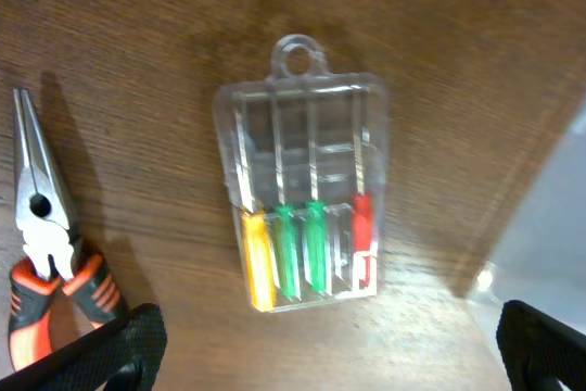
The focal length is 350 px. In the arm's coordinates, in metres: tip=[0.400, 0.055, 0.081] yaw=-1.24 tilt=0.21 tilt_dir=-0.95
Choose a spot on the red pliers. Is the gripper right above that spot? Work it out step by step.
Red pliers: at (56, 261)
Going straight down, the gripper lands at: (296, 193)
Offset right in the image ≈ -0.108 m
Offset up in the image ≈ -0.019 m
Image right, in the arm's axes = (cos(yaw), sin(yaw)) = (cos(-1.24), sin(-1.24)) = (0.325, -0.946)
Image up, in the arm's axes = (-sin(yaw), cos(yaw)) = (0.946, 0.325)
Move = offset right · image right + offset up · image up = -0.108 · (0.325, -0.946) + (-0.019) · (0.946, 0.325) = (-0.053, 0.096) m
Target = tip + move = (0.400, 0.055) + (-0.053, 0.096) = (0.347, 0.151) m
Length of the move = √((-0.053)² + 0.096²) = 0.110 m
Lined up (within 0.02 m)? 0.110 ≥ 0.02, so no
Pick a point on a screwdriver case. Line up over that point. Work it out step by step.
Screwdriver case: at (301, 123)
Going straight down, the gripper lands at: (296, 193)
Offset right in the image ≈ 0.003 m
Offset up in the image ≈ 0.035 m
Image right, in the arm's axes = (cos(yaw), sin(yaw)) = (cos(-1.24), sin(-1.24)) = (0.325, -0.946)
Image up, in the arm's axes = (-sin(yaw), cos(yaw)) = (0.946, 0.325)
Move = offset right · image right + offset up · image up = 0.003 · (0.325, -0.946) + 0.035 · (0.946, 0.325) = (0.034, 0.009) m
Target = tip + move = (0.400, 0.055) + (0.034, 0.009) = (0.434, 0.064) m
Length of the move = √(0.034² + 0.009²) = 0.035 m
Lined up to begin with (within 0.02 m)? 0.035 ≥ 0.02, so no
